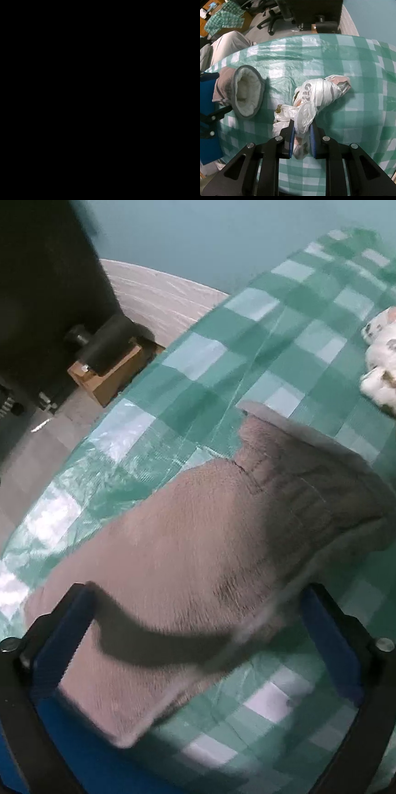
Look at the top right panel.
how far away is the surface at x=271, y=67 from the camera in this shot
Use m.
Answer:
Around 0.174 m
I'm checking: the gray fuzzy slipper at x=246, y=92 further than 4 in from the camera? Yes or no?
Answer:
Yes
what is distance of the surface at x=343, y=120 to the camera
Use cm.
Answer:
Around 13.8 cm
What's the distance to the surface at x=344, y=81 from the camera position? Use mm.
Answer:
Around 108 mm
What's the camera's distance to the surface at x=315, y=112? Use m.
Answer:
Around 0.105 m
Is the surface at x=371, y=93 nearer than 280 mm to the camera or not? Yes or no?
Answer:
Yes
